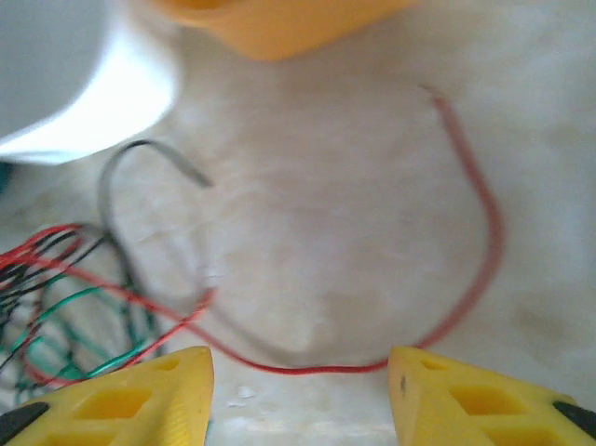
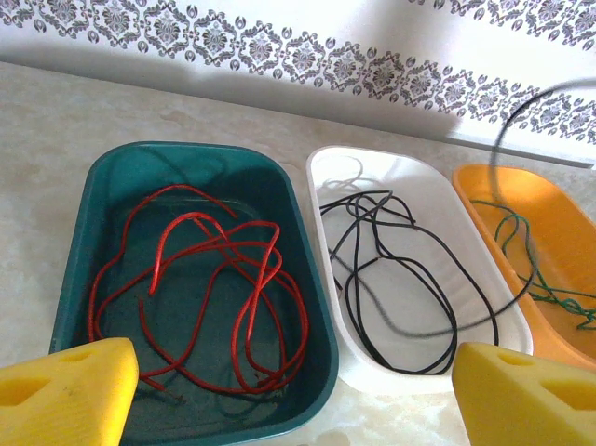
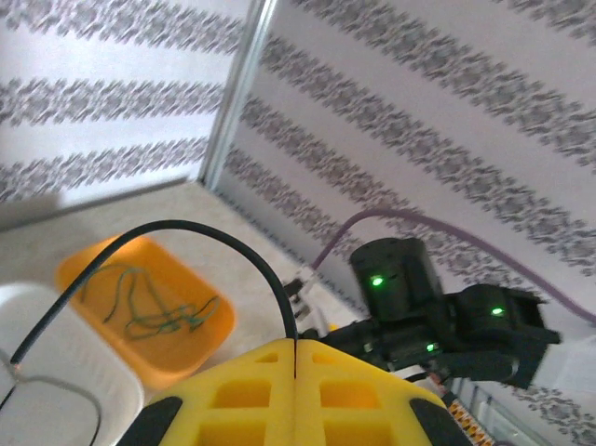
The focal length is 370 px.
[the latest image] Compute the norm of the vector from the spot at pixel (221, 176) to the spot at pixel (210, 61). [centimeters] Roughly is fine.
I'd say 30 cm.
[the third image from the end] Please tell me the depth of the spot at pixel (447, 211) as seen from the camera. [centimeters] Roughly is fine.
Close to 18 cm.
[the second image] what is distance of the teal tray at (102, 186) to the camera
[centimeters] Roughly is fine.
Roughly 29 cm.
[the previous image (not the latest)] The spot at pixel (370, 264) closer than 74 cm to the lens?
Yes.
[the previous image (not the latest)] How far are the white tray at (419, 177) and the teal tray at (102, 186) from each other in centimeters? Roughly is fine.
They're about 32 cm apart.
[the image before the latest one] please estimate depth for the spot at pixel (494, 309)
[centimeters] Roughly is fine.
Somewhere near 31 cm.
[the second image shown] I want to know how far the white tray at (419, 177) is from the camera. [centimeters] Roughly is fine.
The white tray at (419, 177) sits about 41 cm away.
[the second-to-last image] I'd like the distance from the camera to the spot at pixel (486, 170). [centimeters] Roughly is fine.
I'd estimate 44 cm.
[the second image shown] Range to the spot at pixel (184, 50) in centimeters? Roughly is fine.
Somewhere near 48 cm.
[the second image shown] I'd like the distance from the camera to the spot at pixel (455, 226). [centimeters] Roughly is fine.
37 cm from the camera.
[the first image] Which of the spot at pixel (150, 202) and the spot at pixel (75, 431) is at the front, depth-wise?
The spot at pixel (75, 431) is closest.
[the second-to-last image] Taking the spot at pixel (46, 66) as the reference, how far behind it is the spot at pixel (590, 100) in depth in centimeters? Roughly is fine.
9 cm, approximately.
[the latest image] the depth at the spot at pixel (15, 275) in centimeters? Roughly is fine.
Maybe 53 cm.
